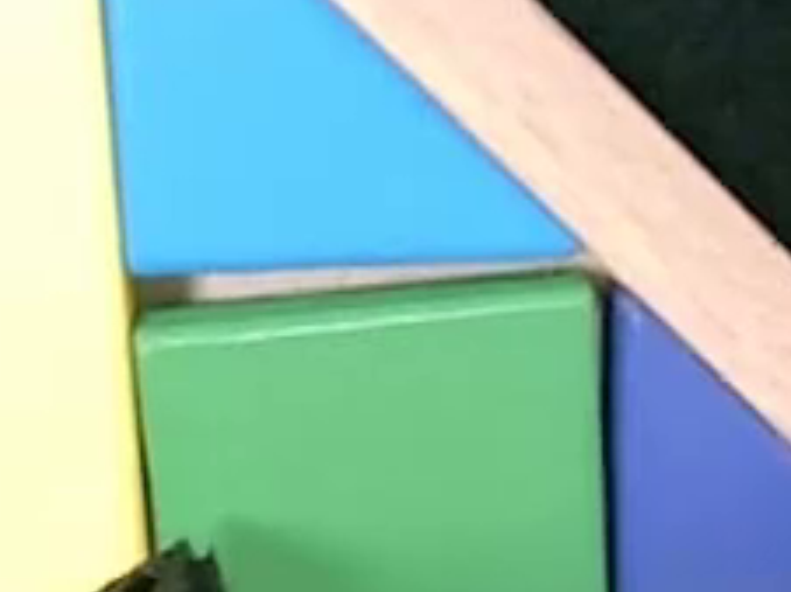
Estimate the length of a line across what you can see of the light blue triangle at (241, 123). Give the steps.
Actual size ≈ 2.5 cm
Opposite edges: (124, 245), (345, 16)
Apparent size = √((345 - 124)² + (245 - 16)²) = 318 px
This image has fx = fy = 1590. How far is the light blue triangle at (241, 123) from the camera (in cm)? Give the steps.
Distance from the camera = focal length · actual size / apparent size = 1590 · 2.5 / 318 = 12.5 cm
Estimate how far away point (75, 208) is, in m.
0.125
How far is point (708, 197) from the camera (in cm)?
12.9
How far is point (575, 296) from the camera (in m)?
0.125
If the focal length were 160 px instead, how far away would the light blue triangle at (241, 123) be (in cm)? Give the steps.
Distance from the camera = focal length · actual size / apparent size = 160 · 2.5 / 318 = 1.3 cm
